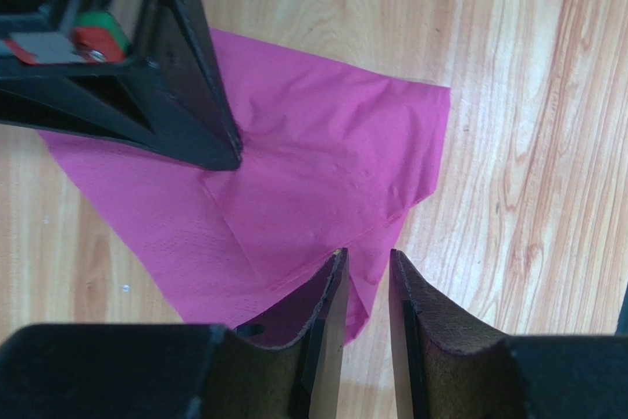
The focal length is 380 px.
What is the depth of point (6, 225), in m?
0.166
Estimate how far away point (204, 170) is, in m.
0.170
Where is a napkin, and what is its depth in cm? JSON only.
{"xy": [317, 166], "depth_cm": 17.2}
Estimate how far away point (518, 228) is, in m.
0.190
